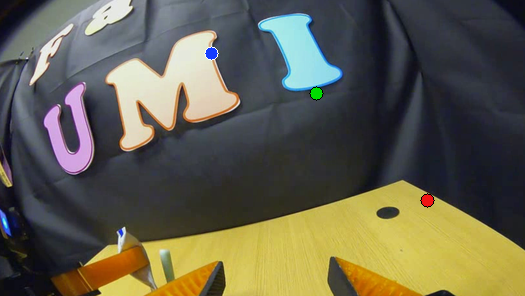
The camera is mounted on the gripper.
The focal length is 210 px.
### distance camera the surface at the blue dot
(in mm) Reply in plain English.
Close to 505 mm.

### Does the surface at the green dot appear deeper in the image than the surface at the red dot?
yes

